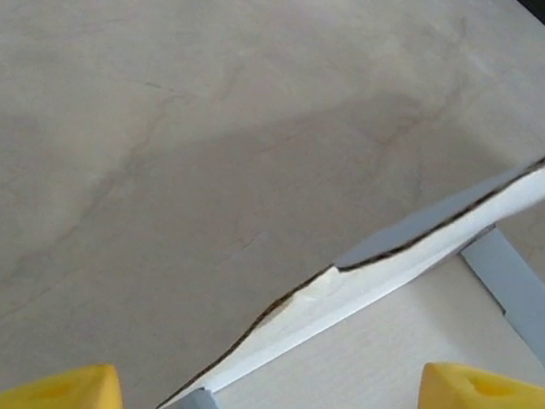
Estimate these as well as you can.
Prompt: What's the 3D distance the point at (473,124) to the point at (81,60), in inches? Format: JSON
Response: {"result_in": 12}

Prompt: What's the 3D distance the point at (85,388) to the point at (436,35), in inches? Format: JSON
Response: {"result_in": 18}

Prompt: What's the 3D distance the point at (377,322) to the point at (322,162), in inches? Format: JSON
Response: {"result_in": 4}

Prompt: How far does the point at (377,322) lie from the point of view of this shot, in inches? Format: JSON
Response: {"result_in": 11}

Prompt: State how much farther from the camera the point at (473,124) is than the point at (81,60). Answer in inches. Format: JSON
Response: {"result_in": 4}

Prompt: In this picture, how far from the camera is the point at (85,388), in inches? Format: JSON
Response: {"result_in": 3}

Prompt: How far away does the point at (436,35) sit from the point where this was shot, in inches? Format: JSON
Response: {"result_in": 18}

